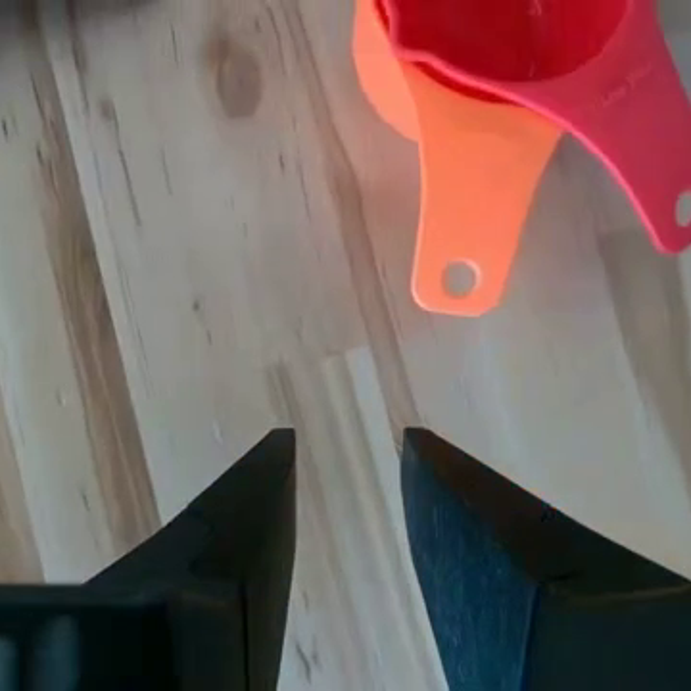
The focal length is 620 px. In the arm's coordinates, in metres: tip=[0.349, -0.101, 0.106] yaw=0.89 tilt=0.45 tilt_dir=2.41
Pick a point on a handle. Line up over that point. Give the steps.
Handle: at (484, 141)
Where the gripper would land: (320, 437)
Offset right in the picture: about 0.045 m
Offset up in the picture: about 0.087 m
Picture right, in the arm's axes = (cos(yaw), sin(yaw)) = (cos(0.89), sin(0.89)) = (0.629, 0.777)
Picture up, in the arm's axes = (-sin(yaw), cos(yaw)) = (-0.777, 0.629)
Move = offset right * picture right + offset up * picture up = 0.045 * (0.629, 0.777) + 0.087 * (-0.777, 0.629) = (-0.039, 0.090) m
Target = tip + move = (0.349, -0.101) + (-0.039, 0.090) = (0.310, -0.011) m
Distance to move = sqrt((-0.039)^2 + 0.090^2) = 0.098 m
Lined up before the move (within 0.02 m)? 0.098 >= 0.02, so no
